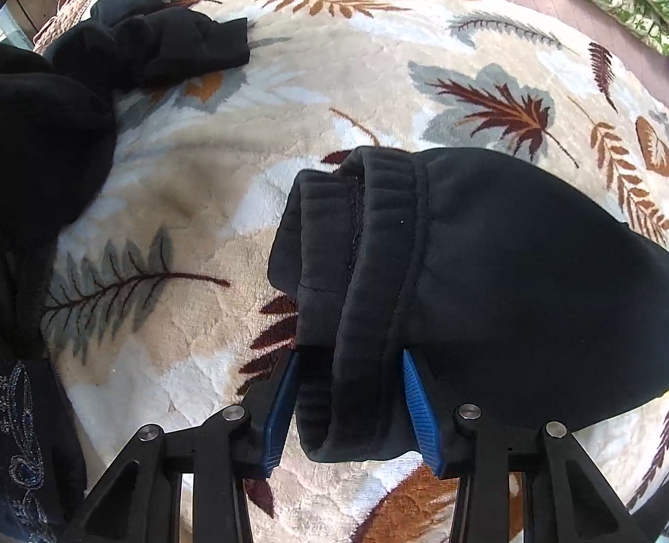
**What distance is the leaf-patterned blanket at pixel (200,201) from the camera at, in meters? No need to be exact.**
~0.15 meters

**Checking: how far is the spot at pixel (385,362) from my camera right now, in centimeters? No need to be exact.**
~11 centimeters

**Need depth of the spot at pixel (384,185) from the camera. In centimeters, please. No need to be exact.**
~12 centimeters

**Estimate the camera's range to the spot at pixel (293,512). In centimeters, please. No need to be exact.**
~12 centimeters

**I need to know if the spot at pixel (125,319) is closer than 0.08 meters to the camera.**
no

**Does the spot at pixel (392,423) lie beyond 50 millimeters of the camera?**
yes

